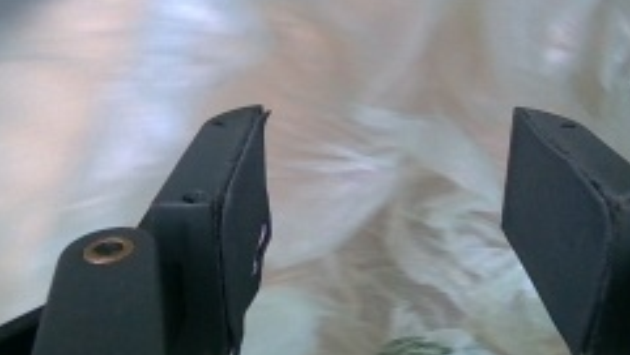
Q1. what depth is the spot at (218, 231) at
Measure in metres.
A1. 0.077

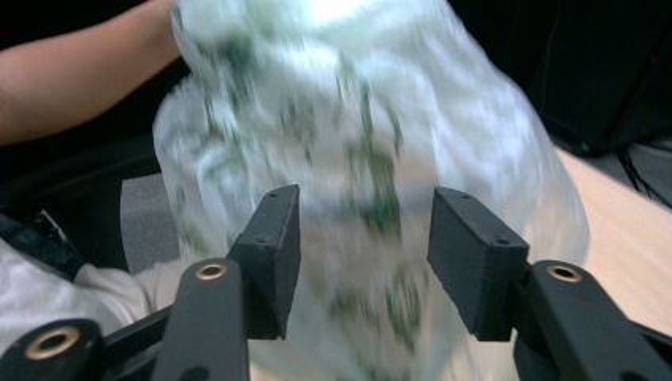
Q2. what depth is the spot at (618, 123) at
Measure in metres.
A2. 1.534

